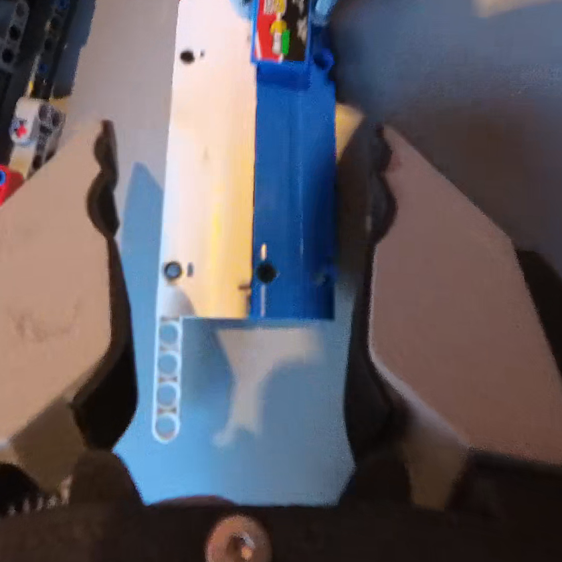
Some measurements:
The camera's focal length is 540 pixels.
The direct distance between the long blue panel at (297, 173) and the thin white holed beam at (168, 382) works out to 2.7 inches.
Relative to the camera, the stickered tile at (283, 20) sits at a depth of 5.4 inches.
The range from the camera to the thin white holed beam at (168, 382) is 6.2 inches.
